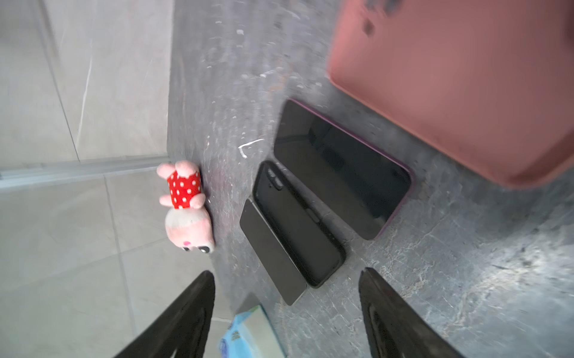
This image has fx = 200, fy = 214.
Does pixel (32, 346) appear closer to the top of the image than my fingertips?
no
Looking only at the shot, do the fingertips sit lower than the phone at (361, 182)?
yes
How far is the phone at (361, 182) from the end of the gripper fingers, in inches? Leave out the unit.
4.5
